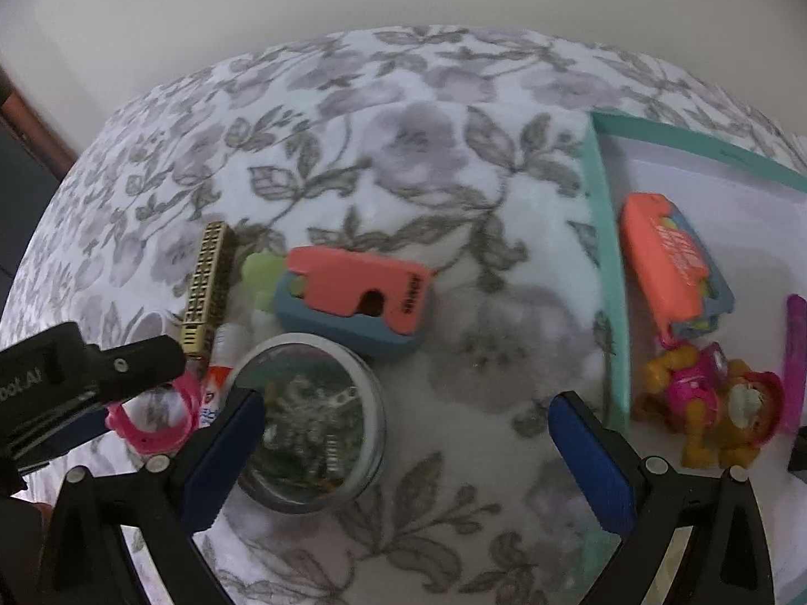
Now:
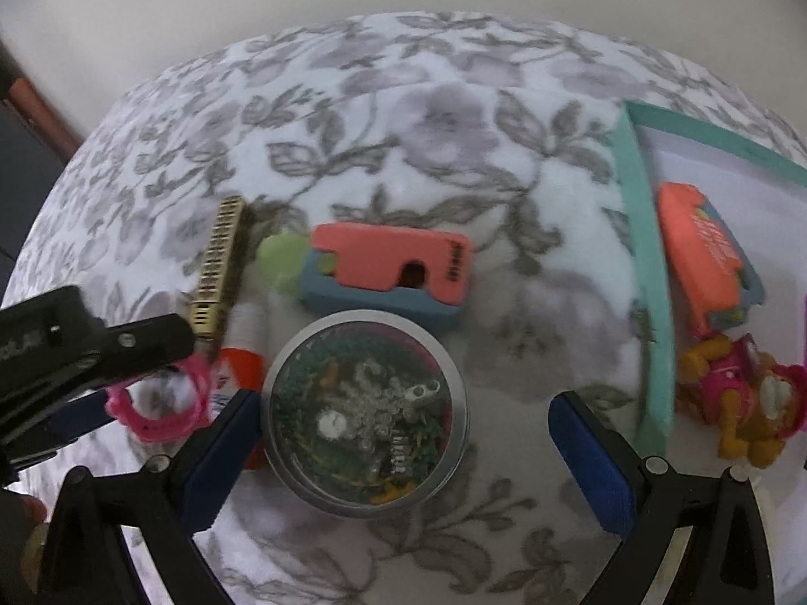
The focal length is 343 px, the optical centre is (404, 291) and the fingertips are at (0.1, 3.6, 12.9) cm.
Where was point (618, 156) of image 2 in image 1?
[587, 168]
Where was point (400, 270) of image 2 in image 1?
[362, 298]
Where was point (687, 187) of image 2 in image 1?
[654, 196]
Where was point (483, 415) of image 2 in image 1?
[448, 427]
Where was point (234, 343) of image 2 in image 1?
[219, 361]
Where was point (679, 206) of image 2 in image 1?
[643, 217]
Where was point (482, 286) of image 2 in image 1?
[445, 304]
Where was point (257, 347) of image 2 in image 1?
[239, 364]
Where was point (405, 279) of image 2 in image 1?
[365, 307]
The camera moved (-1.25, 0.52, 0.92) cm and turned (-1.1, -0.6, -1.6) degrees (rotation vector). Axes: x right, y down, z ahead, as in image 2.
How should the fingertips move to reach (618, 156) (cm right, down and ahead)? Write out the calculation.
In image 1: (587, 168)
Lens distortion: too large to triangulate
Depth ≈ 14.8 cm
Right of the camera ≈ 11.6 cm
Down from the camera ≈ -7.2 cm
Offset = (right, down, depth) - fingertips = (11.6, -7.2, 14.8) - (0.1, 3.6, 12.9) = (11.5, -10.8, 1.9) cm
Between the fingers? no
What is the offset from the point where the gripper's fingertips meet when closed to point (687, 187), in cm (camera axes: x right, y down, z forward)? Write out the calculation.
In image 1: (654, 196)
Lens distortion: too large to triangulate
Depth ≈ 11.6 cm
Right of the camera ≈ 13.5 cm
Down from the camera ≈ -4.9 cm
Offset = (right, down, depth) - fingertips = (13.5, -4.9, 11.6) - (0.1, 3.6, 12.9) = (13.4, -8.5, -1.3) cm
Between the fingers? no
